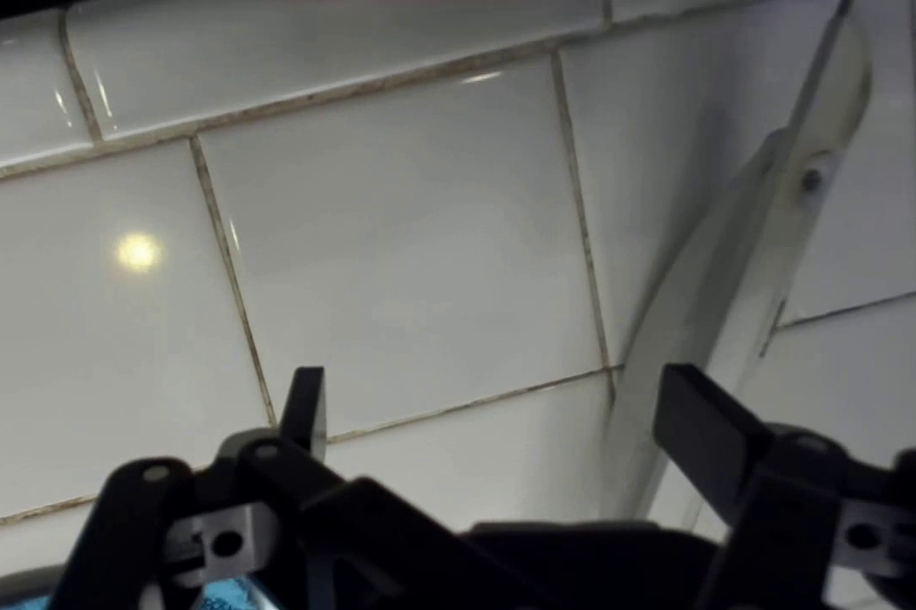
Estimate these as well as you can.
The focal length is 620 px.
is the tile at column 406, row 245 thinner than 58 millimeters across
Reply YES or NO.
NO

